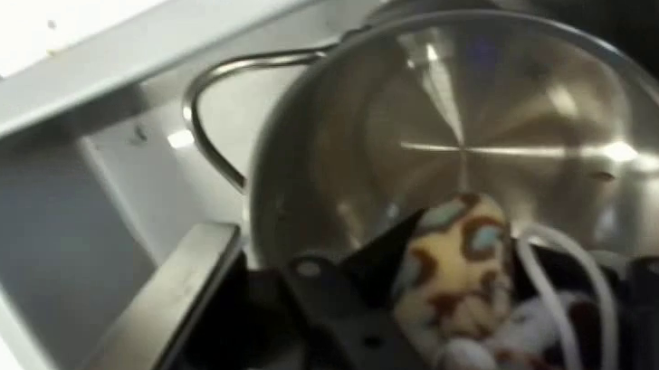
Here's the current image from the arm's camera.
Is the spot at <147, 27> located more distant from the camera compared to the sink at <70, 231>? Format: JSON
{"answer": false}

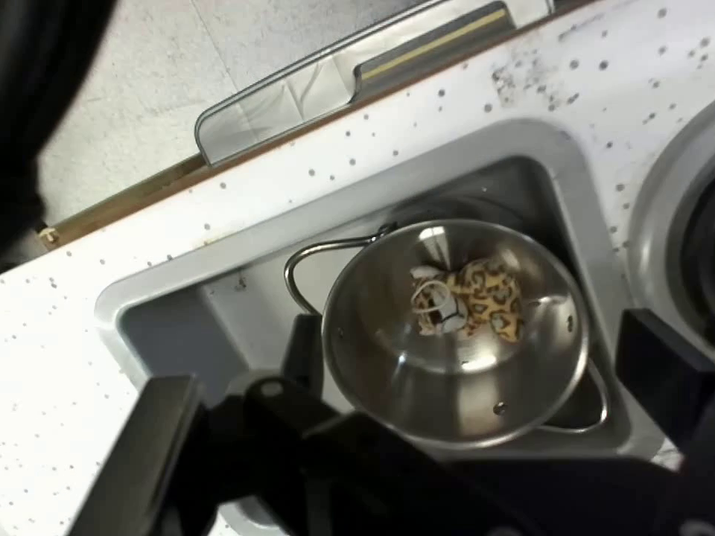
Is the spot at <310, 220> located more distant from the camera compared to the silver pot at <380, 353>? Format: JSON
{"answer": false}

